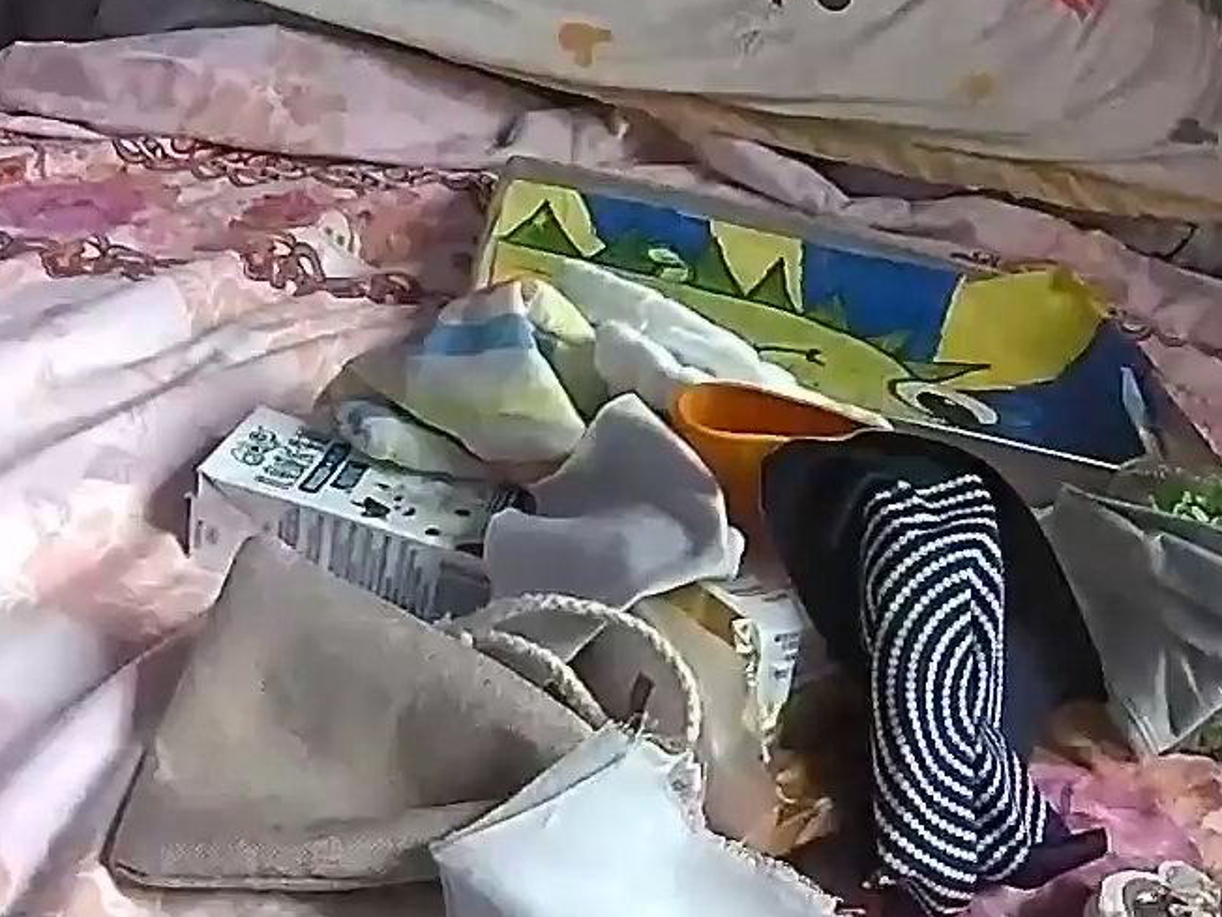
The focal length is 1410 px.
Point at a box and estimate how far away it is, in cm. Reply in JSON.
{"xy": [402, 537], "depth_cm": 44.6}
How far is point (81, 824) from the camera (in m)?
0.345
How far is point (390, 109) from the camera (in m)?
0.833
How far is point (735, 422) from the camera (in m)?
0.425
